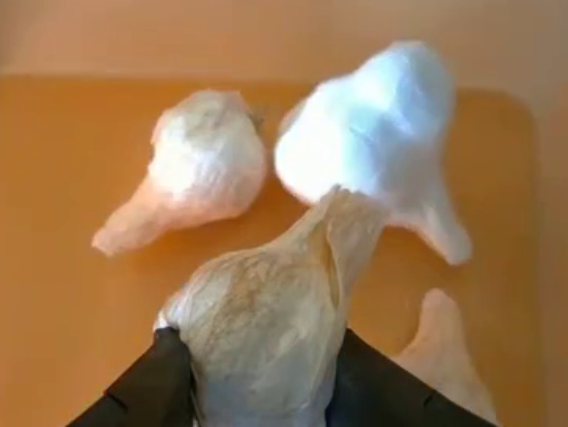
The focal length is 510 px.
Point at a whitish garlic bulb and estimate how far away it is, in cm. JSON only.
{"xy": [201, 186], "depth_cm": 16.0}
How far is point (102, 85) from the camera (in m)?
0.213
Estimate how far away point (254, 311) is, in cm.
9.2
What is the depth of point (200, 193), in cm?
16.2
